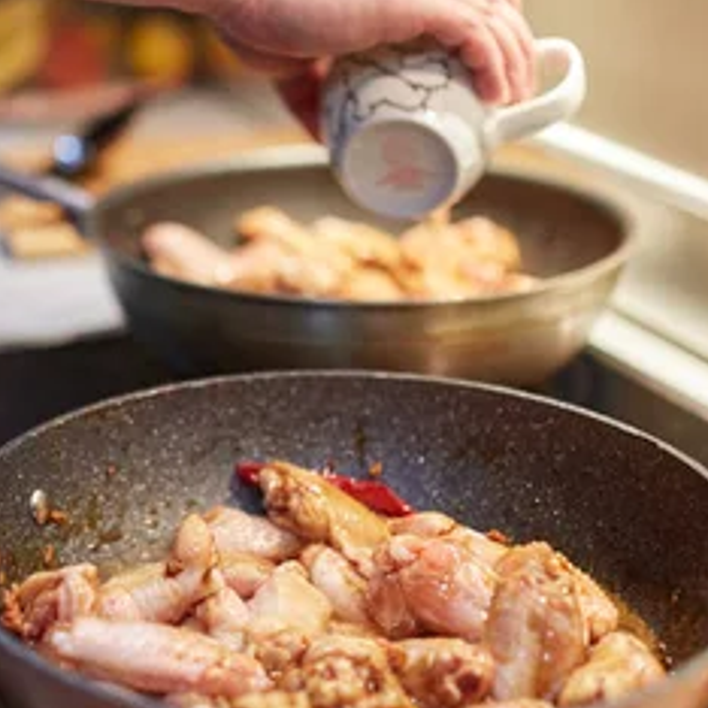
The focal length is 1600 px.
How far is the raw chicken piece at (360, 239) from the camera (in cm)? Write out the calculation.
Endpoints: (309, 230), (399, 250)
Real size ≈ 7.0 cm
Size in the image = sqrt((399 - 309)^2 + (250 - 230)^2) = 92 px
Distance = focal length * real size / size in the image = 1600 * 7.0 / 92 = 121.7 cm
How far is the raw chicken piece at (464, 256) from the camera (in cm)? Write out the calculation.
Endpoints: (399, 256), (521, 256)
Real size ≈ 9.1 cm
Size in the image = 521 - 399 = 122 px
Distance = focal length * real size / size in the image = 1600 * 9.1 / 122 = 119.3 cm
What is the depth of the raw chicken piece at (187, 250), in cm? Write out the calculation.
Endpoints: (140, 242), (234, 267)
Real size ≈ 7.4 cm
Size in the image = sqrt((234 - 140)^2 + (267 - 242)^2) = 97 px
Distance = focal length * real size / size in the image = 1600 * 7.4 / 97 = 122.1 cm
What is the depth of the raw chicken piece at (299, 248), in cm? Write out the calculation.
Endpoints: (232, 259), (351, 259)
Real size ≈ 8.8 cm
Size in the image = 351 - 232 = 119 px
Distance = focal length * real size / size in the image = 1600 * 8.8 / 119 = 118.3 cm
